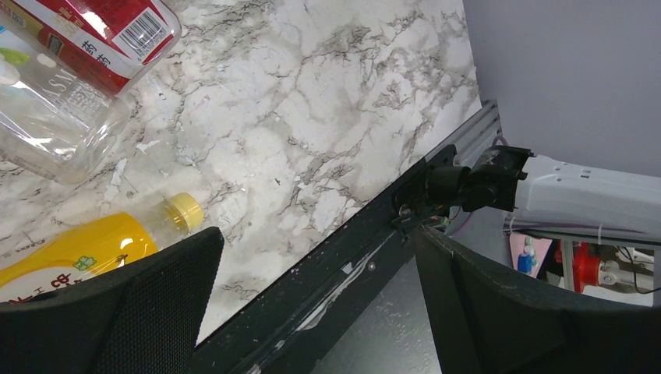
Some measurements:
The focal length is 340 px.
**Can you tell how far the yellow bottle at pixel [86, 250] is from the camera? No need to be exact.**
Its depth is about 8 inches.

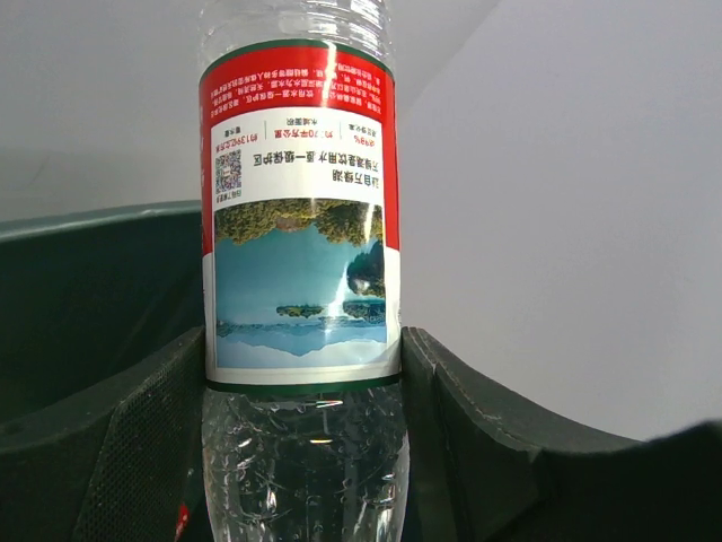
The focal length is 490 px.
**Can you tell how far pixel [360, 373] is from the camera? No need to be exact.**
Its depth is about 5 inches.

